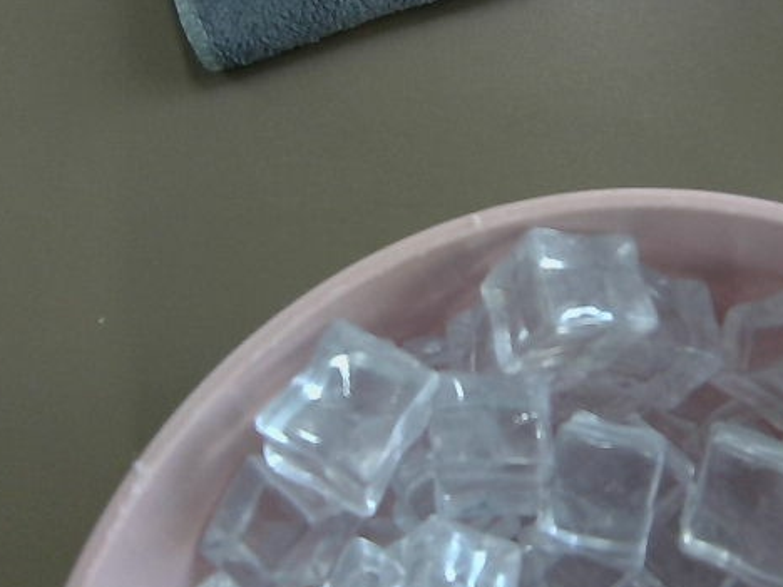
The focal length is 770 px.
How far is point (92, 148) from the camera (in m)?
0.242
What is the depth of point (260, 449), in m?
0.152
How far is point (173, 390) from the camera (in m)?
0.227
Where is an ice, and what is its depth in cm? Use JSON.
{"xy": [340, 427], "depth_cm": 14.2}
